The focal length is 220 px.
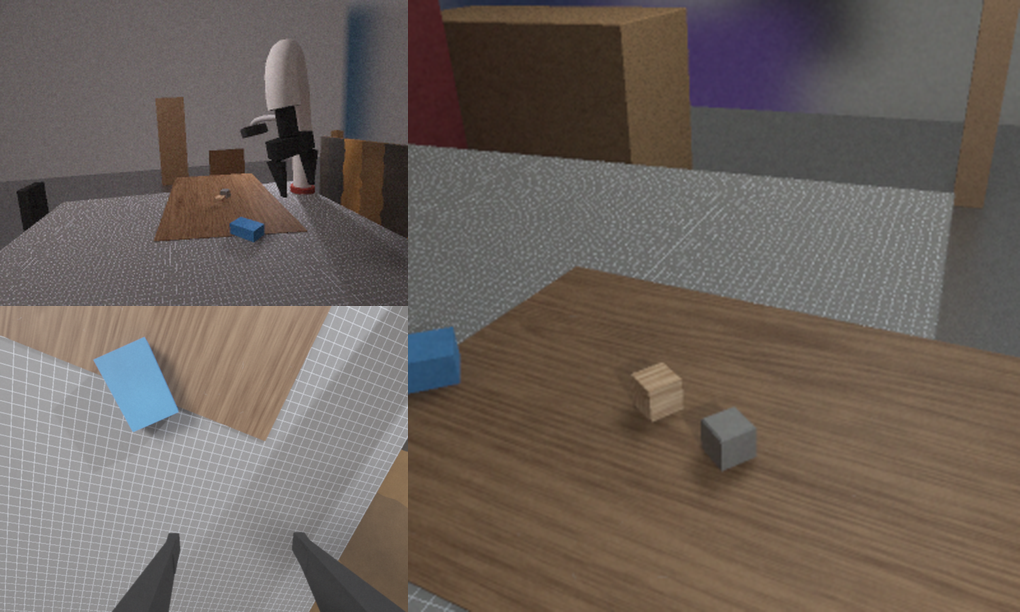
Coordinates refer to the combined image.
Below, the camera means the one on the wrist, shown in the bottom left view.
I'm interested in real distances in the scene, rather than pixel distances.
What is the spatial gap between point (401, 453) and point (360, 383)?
0.267 meters

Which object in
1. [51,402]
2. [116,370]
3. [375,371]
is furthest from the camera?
[375,371]

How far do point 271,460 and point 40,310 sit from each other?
28.5 centimetres

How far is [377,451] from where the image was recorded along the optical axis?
0.294 meters

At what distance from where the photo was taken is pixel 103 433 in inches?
9.51

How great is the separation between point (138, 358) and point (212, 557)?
0.897 feet

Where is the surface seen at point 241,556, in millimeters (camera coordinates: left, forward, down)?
(-56, 322, 145)

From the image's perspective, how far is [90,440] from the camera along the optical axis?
242 millimetres

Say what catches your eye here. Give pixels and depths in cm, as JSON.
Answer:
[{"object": "block", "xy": [137, 383], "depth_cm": 20.2}]

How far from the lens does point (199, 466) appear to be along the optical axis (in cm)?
26.8

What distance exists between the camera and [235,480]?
28.1cm

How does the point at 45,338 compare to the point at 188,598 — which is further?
the point at 188,598

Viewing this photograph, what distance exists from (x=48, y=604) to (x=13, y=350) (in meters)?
0.328

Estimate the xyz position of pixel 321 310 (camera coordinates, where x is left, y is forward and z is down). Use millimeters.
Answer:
(-124, 227, -157)

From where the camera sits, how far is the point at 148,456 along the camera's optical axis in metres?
0.256

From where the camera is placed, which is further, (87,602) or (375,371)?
(87,602)

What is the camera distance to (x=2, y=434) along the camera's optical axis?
22.9 centimetres

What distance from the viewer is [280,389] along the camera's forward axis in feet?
0.816
